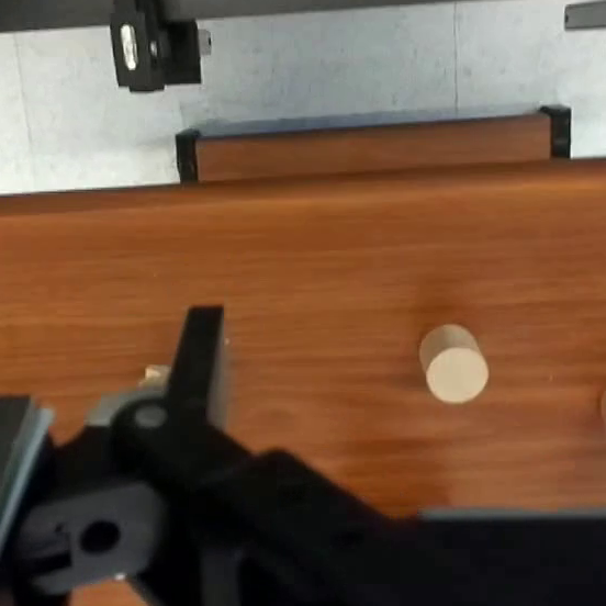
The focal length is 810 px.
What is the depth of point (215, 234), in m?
0.404
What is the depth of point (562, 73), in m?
1.092
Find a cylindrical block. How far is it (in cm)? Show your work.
Position in the image: (450, 355)
Edge pixels: (441, 326), (466, 401)
Size in the image = √((466 − 441)² + (401 − 326)²) = 79 px
True size ≈ 3.8 cm
Distance from the camera = focal length × true size / size in the image = 810 × 3.8 / 79 = 39.0 cm
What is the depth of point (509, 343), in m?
0.413
